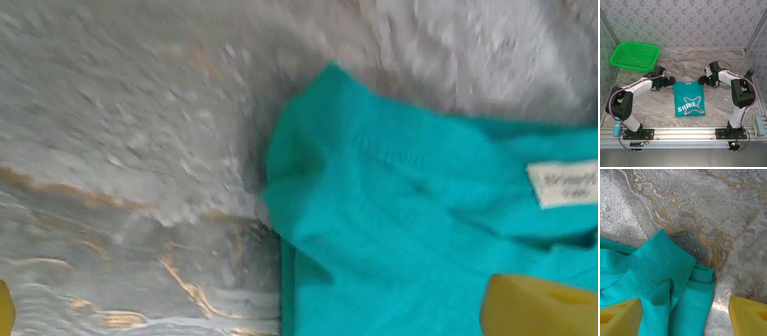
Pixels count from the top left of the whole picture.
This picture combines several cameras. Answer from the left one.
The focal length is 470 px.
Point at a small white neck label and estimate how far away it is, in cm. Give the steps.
Location: (569, 181)
Edge pixels: (569, 162), (573, 205)
Size in the image = √((573 − 569)² + (205 − 162)²) = 43 px
True size ≈ 1.7 cm
Depth = focal length × true size / size in the image = 470 × 1.7 / 43 = 18.6 cm
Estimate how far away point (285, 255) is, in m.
0.16
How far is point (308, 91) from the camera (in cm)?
15.0
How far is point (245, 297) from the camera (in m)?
0.16
